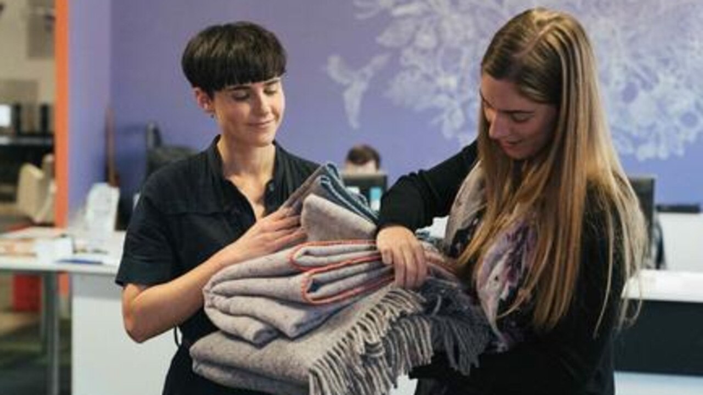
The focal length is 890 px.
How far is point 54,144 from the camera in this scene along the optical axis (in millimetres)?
6262

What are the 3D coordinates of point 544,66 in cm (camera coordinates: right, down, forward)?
(23, -16, 106)

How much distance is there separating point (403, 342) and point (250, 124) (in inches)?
17.3

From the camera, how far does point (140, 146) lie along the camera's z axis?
244 inches

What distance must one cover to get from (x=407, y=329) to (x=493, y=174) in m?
0.24

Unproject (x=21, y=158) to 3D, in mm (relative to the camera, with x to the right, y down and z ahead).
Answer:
(-2681, -314, 7262)

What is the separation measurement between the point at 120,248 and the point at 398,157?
2.43 m

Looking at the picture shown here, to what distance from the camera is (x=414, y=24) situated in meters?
5.86

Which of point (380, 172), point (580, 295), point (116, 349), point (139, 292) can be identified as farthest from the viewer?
point (380, 172)

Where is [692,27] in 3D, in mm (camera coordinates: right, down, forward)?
(2168, -1081, 5691)

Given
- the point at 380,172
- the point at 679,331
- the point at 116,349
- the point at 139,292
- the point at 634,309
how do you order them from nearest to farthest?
the point at 139,292 < the point at 634,309 < the point at 679,331 < the point at 116,349 < the point at 380,172

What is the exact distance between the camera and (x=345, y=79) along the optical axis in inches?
235

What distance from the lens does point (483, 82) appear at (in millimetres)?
1125

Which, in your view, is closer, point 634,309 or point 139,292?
point 139,292

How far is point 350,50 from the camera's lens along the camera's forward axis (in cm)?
596

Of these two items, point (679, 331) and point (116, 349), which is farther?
point (116, 349)

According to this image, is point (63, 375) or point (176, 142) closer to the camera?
point (63, 375)

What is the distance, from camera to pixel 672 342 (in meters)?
2.94

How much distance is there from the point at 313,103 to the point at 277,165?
4639 millimetres

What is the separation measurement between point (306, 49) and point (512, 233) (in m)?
5.04

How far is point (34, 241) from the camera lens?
394cm

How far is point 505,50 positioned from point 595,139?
15 centimetres

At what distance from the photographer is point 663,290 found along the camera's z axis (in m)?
3.07
